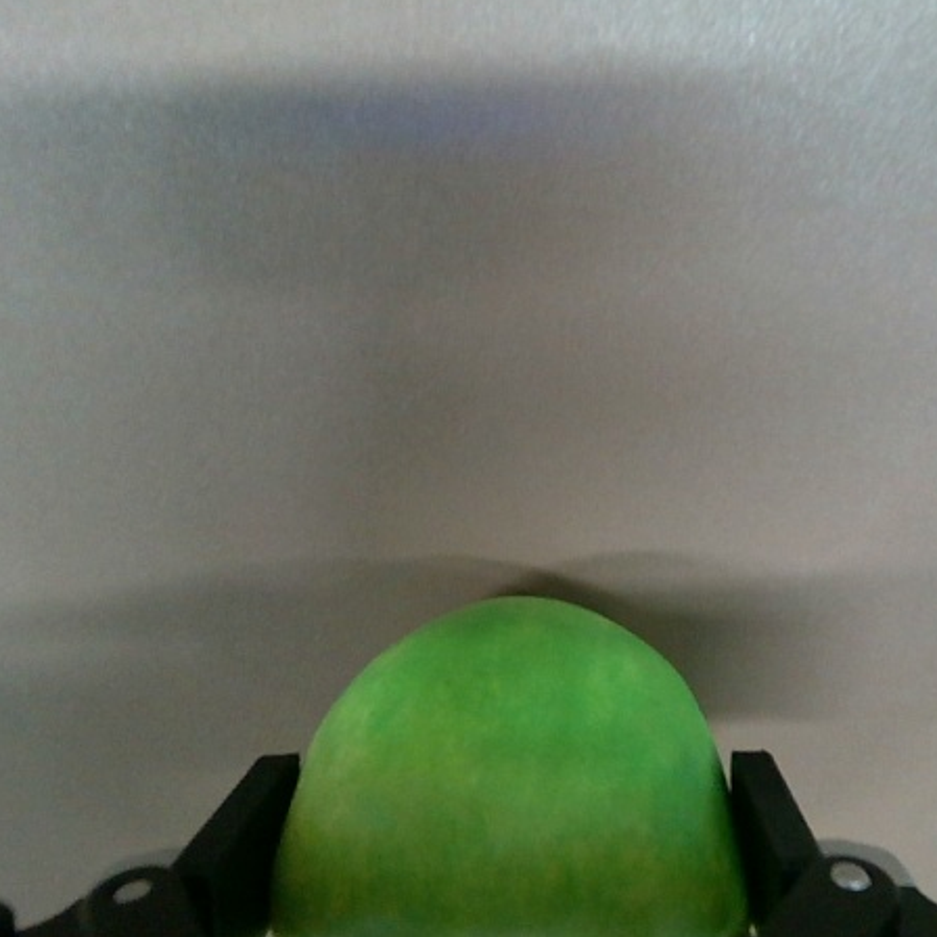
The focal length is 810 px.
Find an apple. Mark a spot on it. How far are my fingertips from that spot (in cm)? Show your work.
Where the fingertips would meet: pixel (516, 774), depth ≈ 16.4 cm
Apple: pixel (511, 802), depth ≈ 11.5 cm
Ahead = object depth − fingertip depth = 11.5 − 16.4 = -4.9 cm
Right of the fingertips ≈ 0.3 cm
Down from the fingertips ≈ -1.4 cm
Total distance = √(ahead² + right² + down²) = √((-4.9)² + 0.3² + (-1.4)²) = 5.1 cm
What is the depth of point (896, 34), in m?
0.122
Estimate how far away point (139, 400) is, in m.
0.152
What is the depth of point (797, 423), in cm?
15.0
